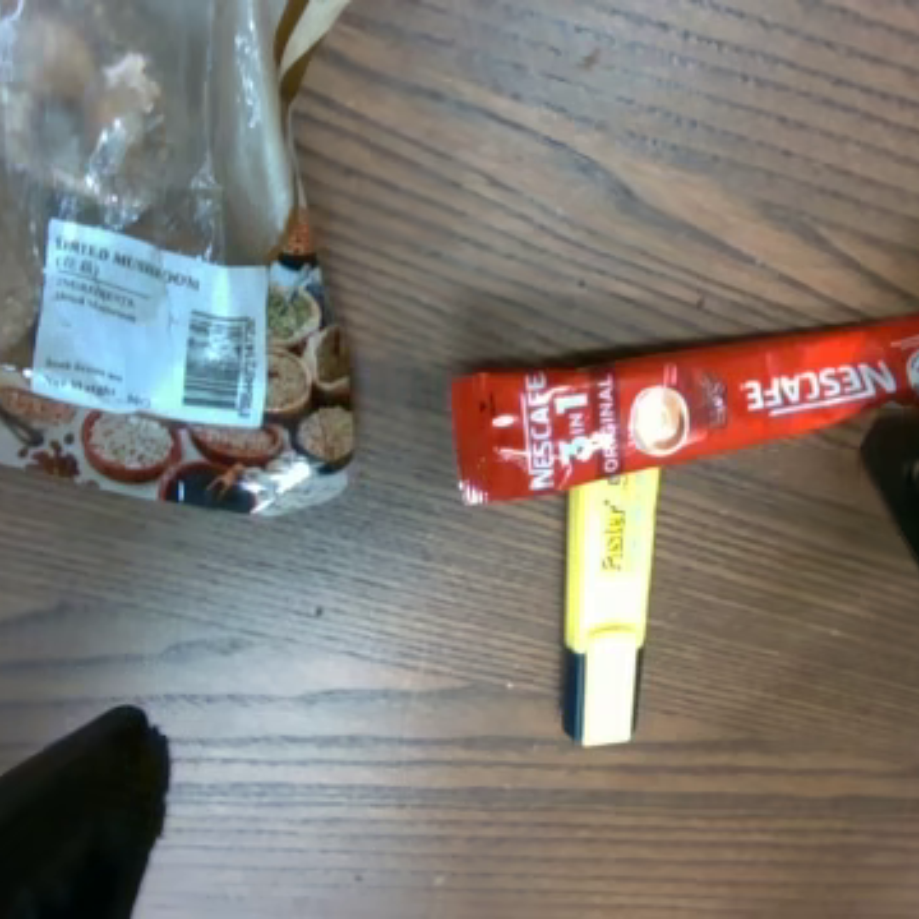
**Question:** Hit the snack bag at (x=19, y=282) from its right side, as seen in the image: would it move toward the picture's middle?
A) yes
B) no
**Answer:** B)

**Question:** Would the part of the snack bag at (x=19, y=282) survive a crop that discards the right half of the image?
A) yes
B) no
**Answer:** A)

